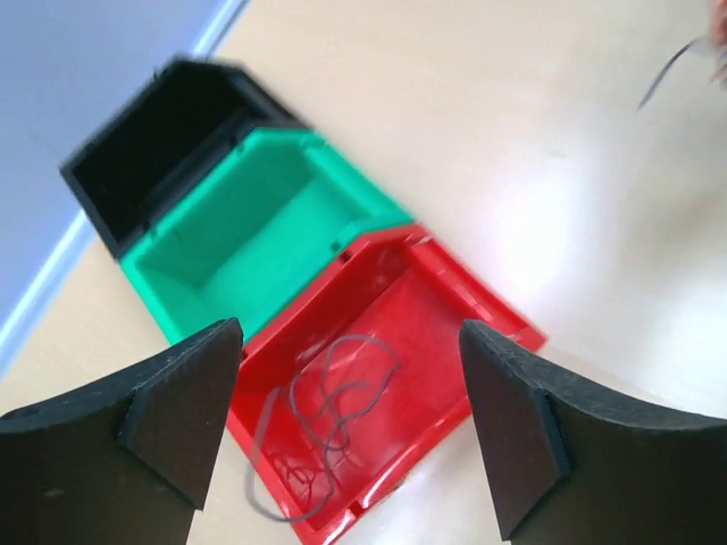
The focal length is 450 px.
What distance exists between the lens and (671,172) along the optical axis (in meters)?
0.31

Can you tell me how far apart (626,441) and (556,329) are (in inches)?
10.54

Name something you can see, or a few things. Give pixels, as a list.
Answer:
- red plastic bin (500, 324)

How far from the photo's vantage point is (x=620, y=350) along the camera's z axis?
0.950 feet

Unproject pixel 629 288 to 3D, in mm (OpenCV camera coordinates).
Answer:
(178, 7, 299)

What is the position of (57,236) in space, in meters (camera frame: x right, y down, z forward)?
(-0.315, -0.043, 0.448)

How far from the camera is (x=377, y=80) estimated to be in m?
0.40

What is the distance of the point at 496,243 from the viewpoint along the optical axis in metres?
0.33

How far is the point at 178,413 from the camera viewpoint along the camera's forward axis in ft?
0.33

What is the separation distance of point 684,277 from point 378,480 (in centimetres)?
23.8

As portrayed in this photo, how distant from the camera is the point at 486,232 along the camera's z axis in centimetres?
33.6

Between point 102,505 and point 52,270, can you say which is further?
point 52,270

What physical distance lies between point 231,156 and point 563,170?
0.813 feet

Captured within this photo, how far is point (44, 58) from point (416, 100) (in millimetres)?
319

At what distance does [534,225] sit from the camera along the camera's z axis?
1.076 ft

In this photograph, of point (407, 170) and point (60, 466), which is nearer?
point (60, 466)

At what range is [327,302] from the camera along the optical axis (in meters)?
0.29

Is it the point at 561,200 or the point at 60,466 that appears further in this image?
the point at 561,200
